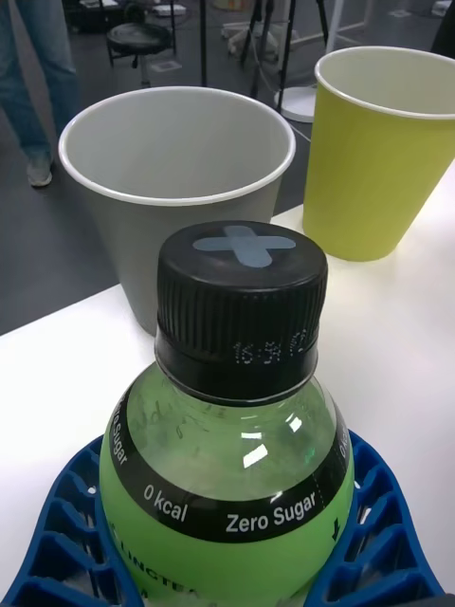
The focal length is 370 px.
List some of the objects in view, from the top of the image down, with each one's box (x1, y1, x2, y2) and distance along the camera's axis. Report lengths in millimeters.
- black stool: [105, 0, 175, 87]; 1955 mm
- yellow-green cup: [303, 46, 455, 261]; 397 mm
- gray cup: [59, 87, 295, 335]; 435 mm

